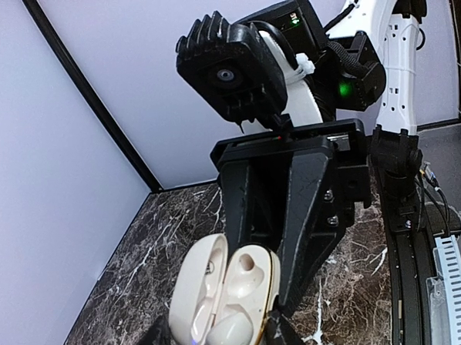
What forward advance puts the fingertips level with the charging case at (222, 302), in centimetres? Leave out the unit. 0.9
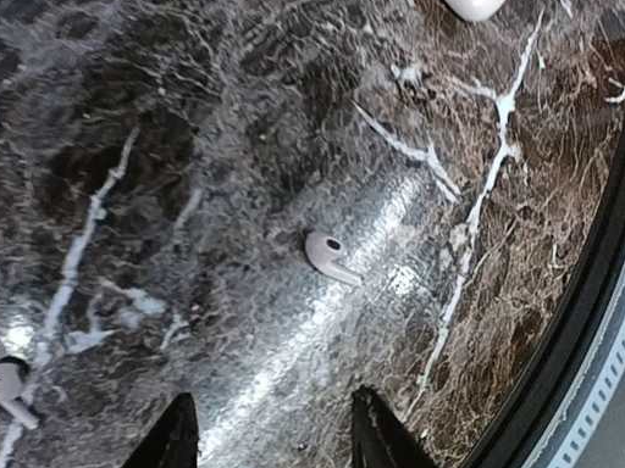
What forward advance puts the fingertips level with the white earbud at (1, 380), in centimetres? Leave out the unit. 2.2
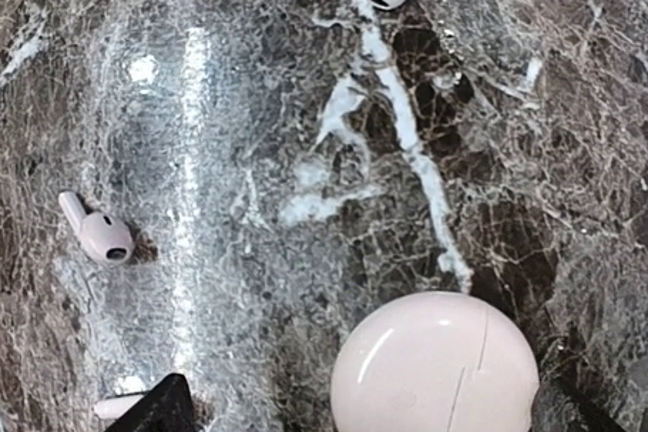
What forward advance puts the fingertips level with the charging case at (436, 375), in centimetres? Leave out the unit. 0.7
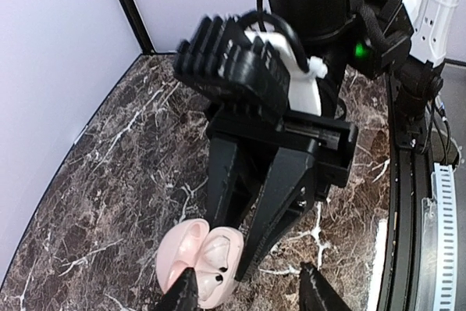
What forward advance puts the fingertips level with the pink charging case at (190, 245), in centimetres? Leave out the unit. 3.3
